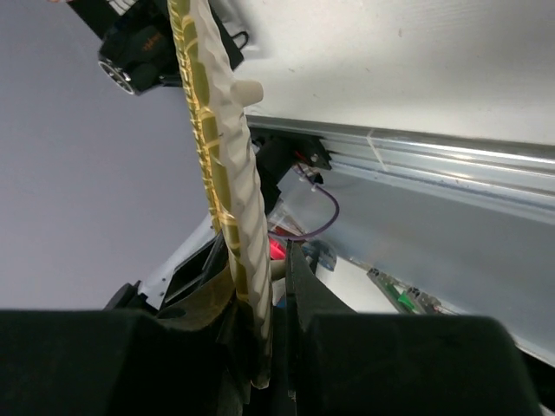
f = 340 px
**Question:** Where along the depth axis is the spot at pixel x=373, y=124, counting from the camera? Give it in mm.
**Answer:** Roughly 384 mm.

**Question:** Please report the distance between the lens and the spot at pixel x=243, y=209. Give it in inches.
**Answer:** Roughly 3.4 in.

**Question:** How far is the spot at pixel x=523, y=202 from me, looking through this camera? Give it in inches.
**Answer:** Roughly 12.7 in.

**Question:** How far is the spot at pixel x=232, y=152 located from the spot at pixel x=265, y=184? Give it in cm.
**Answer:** Roughly 46.5 cm.

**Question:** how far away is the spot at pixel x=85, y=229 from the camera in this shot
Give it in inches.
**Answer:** Roughly 27.9 in.

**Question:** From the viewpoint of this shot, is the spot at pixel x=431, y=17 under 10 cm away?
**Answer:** Nope.

